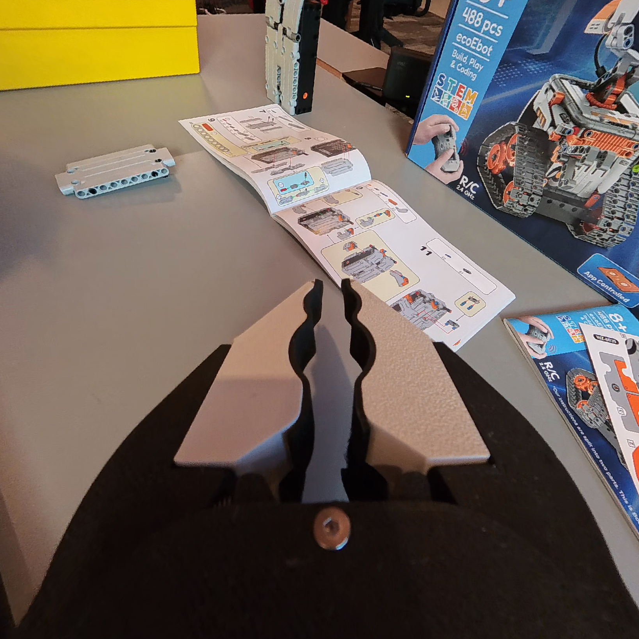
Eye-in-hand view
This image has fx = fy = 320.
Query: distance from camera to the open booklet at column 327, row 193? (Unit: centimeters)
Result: 30.2 centimeters.
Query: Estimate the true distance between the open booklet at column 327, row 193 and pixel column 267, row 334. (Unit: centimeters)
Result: 24.0 centimeters.
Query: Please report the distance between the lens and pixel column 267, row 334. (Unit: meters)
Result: 0.101 meters.
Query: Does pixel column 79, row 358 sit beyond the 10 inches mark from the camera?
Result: No.
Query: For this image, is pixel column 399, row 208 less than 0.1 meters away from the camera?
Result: No.
